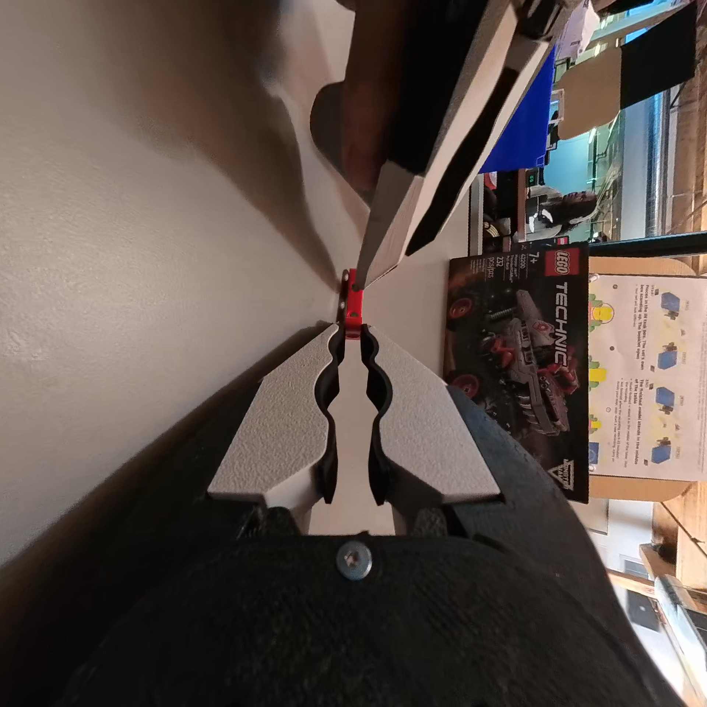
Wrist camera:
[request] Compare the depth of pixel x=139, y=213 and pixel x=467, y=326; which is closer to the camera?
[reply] Pixel x=139, y=213.
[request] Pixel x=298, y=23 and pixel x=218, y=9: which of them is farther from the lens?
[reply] Pixel x=298, y=23.
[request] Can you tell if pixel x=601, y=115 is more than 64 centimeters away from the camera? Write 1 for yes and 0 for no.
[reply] 1
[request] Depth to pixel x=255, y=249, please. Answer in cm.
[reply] 10.9 centimeters.
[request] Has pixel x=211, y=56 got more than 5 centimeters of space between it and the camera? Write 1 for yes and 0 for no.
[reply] 1
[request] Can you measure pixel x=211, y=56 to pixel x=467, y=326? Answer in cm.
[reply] 32.4 centimeters.
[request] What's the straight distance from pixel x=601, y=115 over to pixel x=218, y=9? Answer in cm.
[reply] 207.4 centimeters.
